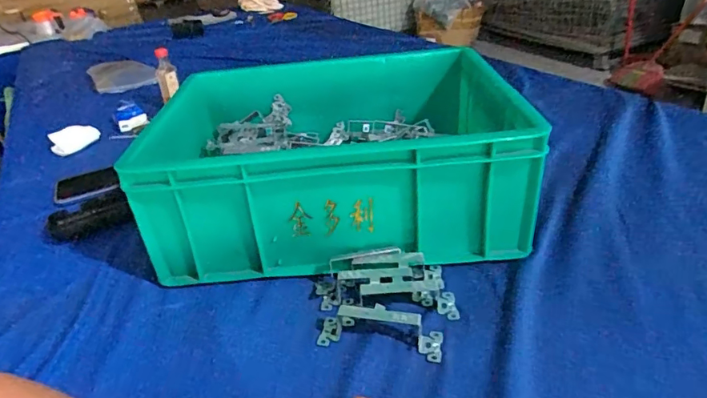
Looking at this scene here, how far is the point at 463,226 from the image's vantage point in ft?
1.621

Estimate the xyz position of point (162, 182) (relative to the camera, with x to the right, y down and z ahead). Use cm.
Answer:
(-17.7, -1.6, 43.6)

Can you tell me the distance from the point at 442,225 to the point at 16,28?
197.0 centimetres

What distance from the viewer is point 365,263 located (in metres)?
0.474

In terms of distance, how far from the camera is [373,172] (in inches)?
17.54

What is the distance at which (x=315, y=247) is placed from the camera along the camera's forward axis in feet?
1.634

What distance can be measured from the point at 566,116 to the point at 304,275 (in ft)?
1.717

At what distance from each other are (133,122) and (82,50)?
826 mm

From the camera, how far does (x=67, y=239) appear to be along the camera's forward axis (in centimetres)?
58.6

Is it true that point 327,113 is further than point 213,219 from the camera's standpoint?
Yes

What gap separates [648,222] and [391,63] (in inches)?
14.35

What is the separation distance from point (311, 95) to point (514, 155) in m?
0.337

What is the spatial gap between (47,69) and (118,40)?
285 millimetres

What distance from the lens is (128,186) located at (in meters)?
0.433

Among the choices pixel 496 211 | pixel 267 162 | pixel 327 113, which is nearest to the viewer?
pixel 267 162

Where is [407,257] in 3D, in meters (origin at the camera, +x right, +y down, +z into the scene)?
(0.053, 0.056, 0.477)

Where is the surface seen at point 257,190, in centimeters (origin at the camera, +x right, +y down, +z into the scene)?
(-9.1, -0.9, 44.8)

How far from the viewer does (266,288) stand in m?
0.495

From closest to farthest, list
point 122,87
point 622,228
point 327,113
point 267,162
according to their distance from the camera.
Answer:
point 267,162
point 622,228
point 327,113
point 122,87

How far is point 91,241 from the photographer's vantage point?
1.909 feet

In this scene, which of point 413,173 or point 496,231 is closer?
point 413,173

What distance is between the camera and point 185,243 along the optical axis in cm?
48.1

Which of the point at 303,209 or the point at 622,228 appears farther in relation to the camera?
the point at 622,228
